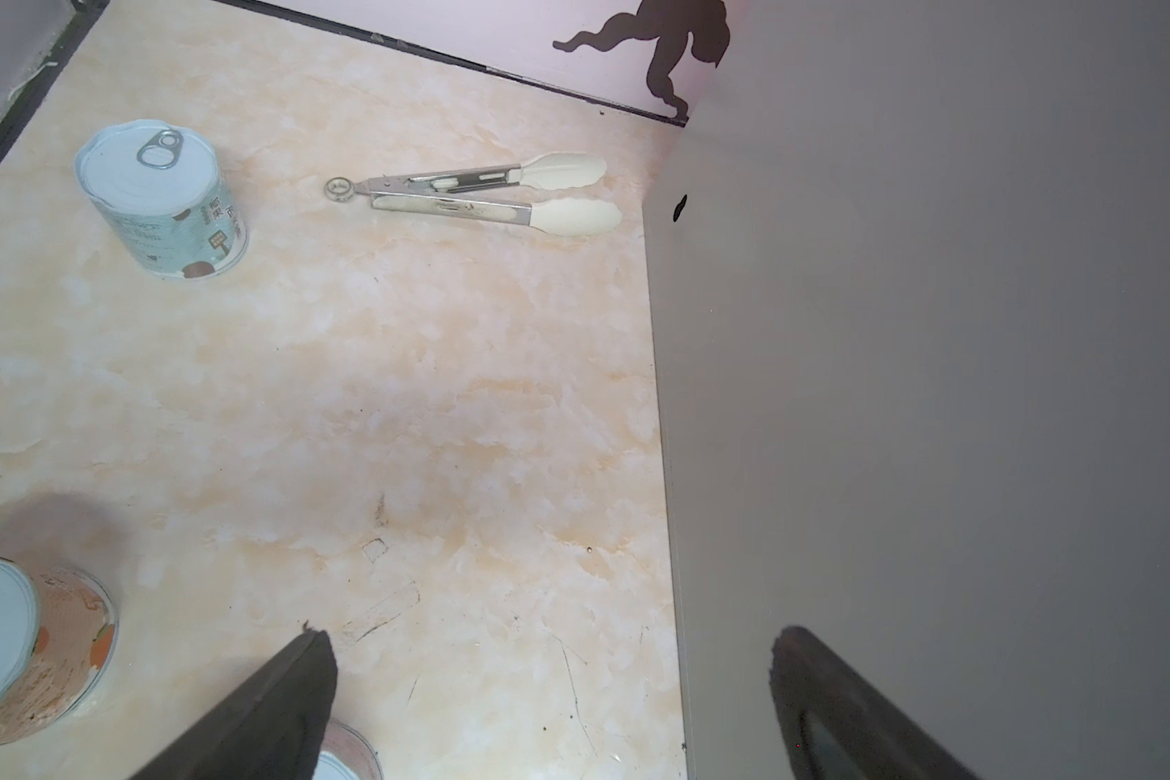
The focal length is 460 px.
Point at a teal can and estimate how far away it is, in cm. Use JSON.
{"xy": [147, 167], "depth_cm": 28.9}
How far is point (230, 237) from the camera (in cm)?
33.0
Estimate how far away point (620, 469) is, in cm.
35.7
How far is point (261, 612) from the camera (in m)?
0.263
